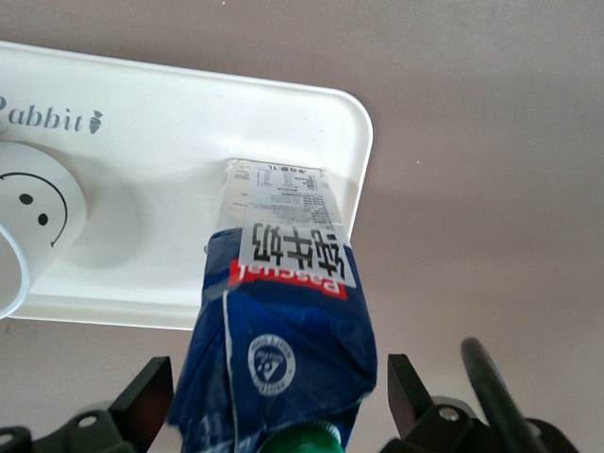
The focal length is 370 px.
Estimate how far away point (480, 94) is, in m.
0.261
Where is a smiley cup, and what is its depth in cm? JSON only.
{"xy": [24, 237], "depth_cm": 20.4}
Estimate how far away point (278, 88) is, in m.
0.247
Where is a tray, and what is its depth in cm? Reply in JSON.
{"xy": [189, 113], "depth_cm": 25.1}
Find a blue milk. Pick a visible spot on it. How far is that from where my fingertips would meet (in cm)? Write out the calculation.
Where the fingertips would meet: pixel (280, 360), depth ≈ 16.4 cm
Blue milk: pixel (283, 311), depth ≈ 12.3 cm
Ahead = object depth - fingertip depth = 12.3 - 16.4 = -4.1 cm
Right of the fingertips ≈ 0.4 cm
Down from the fingertips ≈ -3.2 cm
Distance = sqrt(ahead^2 + right^2 + down^2) = sqrt((-4.1)^2 + 0.4^2 + (-3.2)^2) = 5.2 cm
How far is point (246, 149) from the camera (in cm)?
26.5
